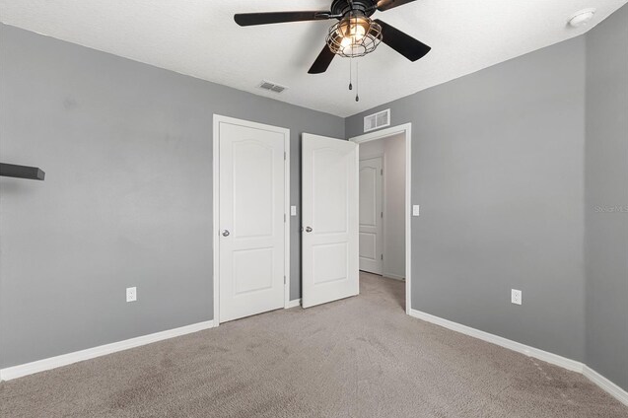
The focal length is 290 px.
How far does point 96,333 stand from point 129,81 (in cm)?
209

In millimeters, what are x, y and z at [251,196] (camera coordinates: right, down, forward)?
(-673, -133, 3155)

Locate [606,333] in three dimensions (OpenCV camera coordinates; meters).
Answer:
(1.94, 0.82, 1.92)

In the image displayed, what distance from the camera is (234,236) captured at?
3.05 metres

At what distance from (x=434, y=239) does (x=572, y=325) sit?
4.01 ft

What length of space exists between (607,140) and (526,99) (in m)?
0.67

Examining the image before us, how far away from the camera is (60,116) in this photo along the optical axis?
7.19 ft

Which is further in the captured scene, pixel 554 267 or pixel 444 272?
pixel 444 272

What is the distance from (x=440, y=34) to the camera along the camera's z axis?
211 centimetres

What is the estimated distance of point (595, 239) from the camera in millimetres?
2005

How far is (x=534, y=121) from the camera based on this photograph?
233 cm

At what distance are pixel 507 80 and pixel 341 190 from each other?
6.60 ft

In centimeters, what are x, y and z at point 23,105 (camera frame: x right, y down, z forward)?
(-206, -73, 207)

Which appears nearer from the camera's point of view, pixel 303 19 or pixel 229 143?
pixel 303 19

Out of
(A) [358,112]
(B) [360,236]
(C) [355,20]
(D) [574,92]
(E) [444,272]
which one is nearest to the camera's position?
(C) [355,20]

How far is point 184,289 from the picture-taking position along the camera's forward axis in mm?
2754

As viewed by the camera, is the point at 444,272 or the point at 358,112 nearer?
the point at 444,272

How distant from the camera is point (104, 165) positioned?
7.76 ft

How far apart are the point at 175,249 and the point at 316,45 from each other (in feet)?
7.03

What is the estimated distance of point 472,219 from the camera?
2712 mm

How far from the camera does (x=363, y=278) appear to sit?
15.9 ft

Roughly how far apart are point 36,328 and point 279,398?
72.3 inches

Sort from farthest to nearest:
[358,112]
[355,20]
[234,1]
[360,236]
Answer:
[360,236]
[358,112]
[234,1]
[355,20]
